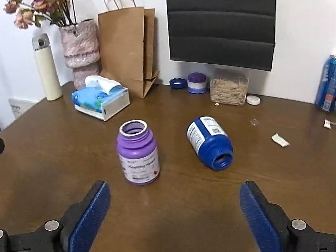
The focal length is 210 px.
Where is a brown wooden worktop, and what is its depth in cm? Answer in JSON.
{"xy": [178, 236], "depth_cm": 26.1}
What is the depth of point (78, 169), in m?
0.373
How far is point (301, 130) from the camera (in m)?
0.436
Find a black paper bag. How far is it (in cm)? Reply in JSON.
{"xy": [221, 4], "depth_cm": 38.2}
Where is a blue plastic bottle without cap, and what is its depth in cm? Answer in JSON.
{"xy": [209, 142], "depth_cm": 34.4}
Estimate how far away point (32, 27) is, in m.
0.716
